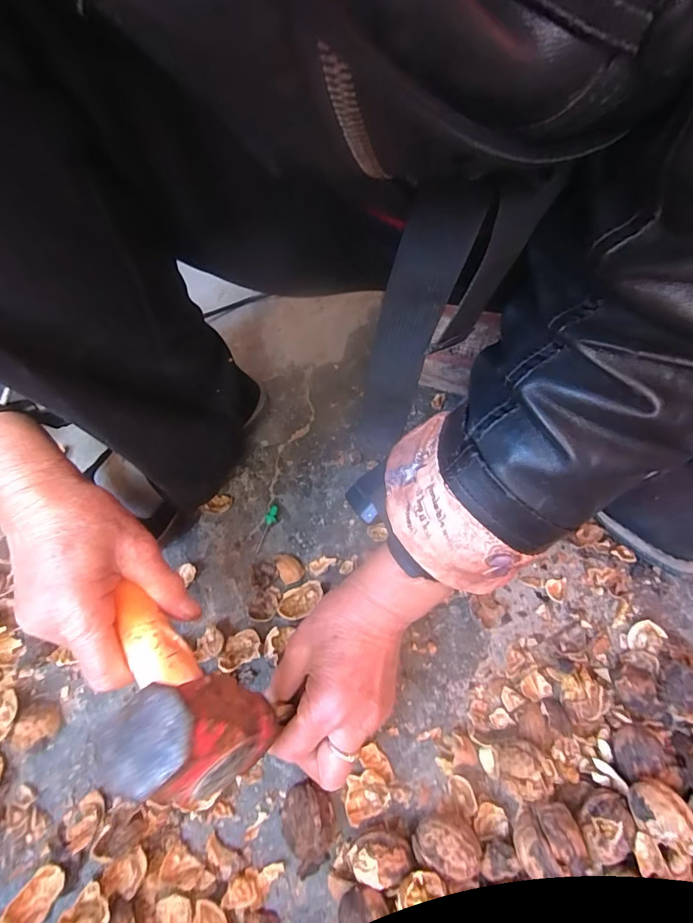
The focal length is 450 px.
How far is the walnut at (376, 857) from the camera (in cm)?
24.9
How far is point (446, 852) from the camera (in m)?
0.237
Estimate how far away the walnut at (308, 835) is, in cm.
25.8
